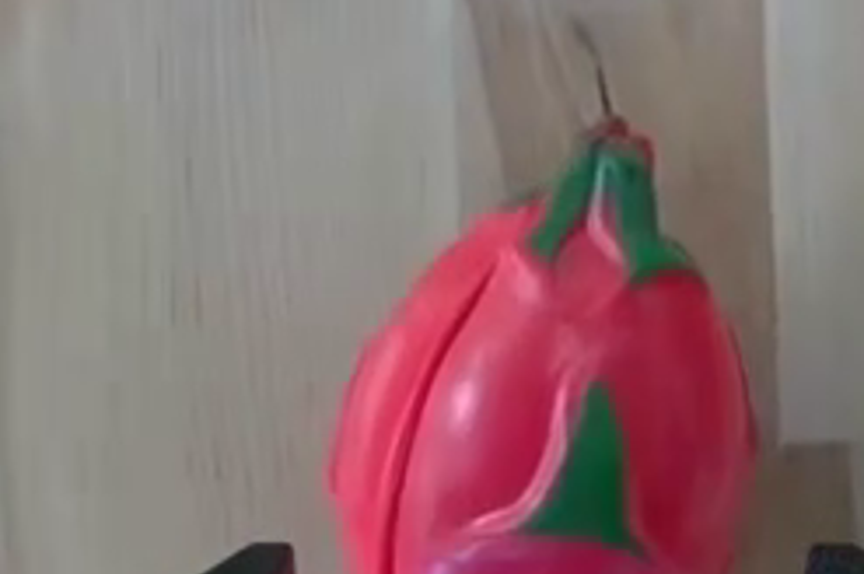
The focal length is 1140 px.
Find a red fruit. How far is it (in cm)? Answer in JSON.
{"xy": [536, 495], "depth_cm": 11.1}
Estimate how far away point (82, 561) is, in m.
0.154
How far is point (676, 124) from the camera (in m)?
0.151
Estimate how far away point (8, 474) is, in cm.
15.4
